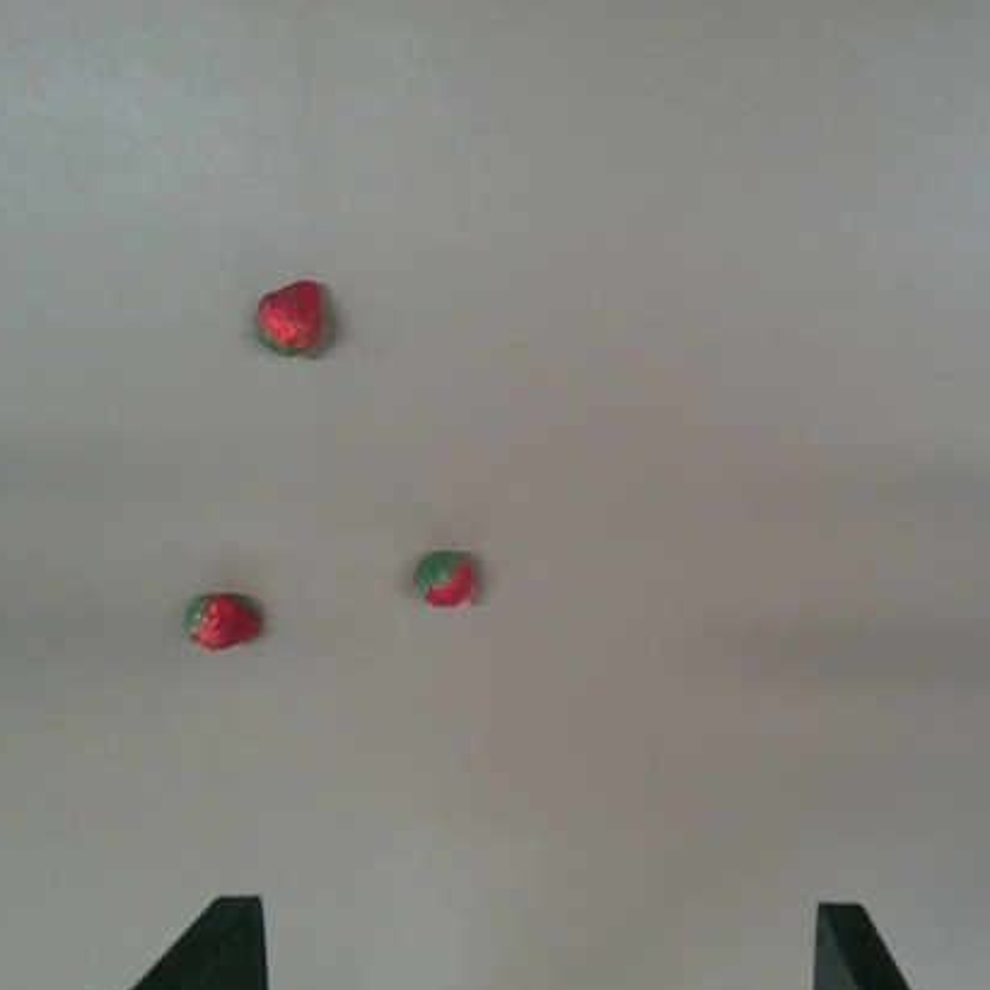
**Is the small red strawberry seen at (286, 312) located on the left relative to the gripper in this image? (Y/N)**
Y

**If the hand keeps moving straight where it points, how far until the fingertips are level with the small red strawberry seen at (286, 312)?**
31.7 centimeters

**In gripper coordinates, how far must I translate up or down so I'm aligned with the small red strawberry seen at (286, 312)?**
15.8 centimeters up

